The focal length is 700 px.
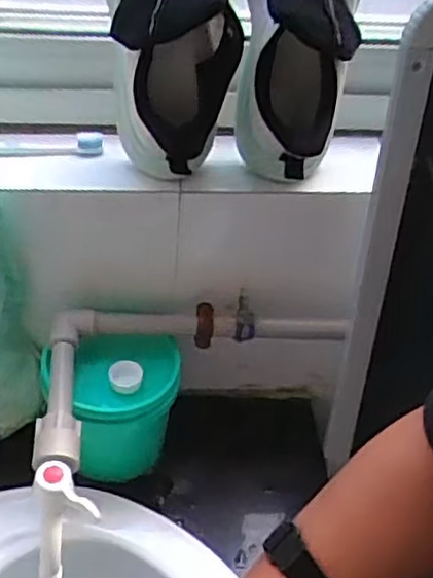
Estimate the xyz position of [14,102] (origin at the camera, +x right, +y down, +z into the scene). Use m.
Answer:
(-0.192, -0.177, 0.659)

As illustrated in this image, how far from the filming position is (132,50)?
1.708 feet

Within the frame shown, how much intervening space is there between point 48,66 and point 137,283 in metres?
0.217

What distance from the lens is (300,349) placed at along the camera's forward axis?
0.690 metres

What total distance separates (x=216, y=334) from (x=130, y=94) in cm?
23.5

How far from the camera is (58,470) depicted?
1.596 ft

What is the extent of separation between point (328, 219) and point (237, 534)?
30.4 cm

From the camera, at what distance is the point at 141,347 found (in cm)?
65.3

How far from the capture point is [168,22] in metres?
0.497

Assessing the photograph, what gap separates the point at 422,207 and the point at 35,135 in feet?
1.161

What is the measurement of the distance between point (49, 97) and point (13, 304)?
7.87 inches

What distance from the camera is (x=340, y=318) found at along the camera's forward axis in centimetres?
67.1

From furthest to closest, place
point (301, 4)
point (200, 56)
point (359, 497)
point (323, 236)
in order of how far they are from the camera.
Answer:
point (323, 236)
point (200, 56)
point (301, 4)
point (359, 497)

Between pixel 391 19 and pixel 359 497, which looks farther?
pixel 391 19

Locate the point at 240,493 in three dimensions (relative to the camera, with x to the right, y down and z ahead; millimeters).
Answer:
(23, 203, 690)

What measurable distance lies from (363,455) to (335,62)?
29.6 centimetres

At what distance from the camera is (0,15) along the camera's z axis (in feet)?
2.119

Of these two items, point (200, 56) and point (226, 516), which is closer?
point (200, 56)

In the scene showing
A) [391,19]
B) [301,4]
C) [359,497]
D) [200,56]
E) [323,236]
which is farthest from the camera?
[391,19]

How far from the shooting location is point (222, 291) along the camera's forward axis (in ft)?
2.267

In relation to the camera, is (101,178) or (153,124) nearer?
(153,124)

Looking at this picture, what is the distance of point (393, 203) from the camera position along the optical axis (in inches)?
23.38

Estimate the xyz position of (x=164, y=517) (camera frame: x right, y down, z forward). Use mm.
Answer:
(-50, 217, 653)
